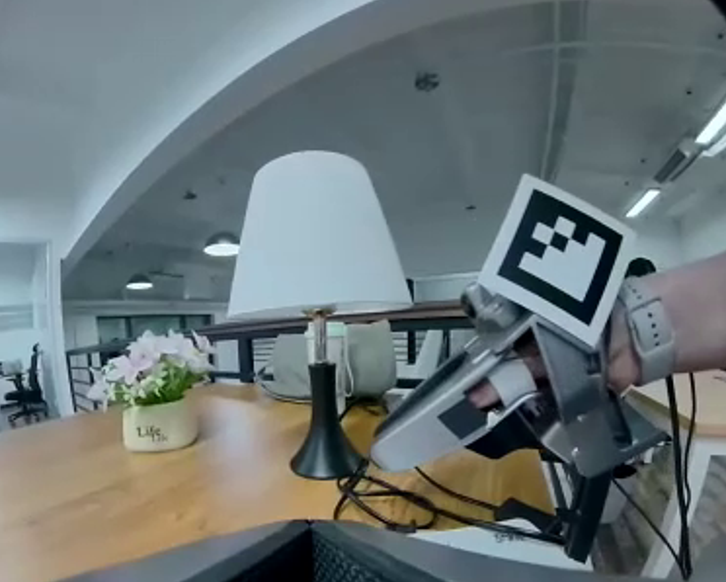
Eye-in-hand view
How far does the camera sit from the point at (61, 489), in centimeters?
19.0 centimeters

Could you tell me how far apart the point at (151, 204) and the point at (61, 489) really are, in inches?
179.3 inches

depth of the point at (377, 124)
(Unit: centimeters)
301.1 centimeters

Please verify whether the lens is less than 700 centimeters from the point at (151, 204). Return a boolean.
true

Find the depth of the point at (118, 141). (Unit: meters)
1.956 meters

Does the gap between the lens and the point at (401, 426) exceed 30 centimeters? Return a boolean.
false

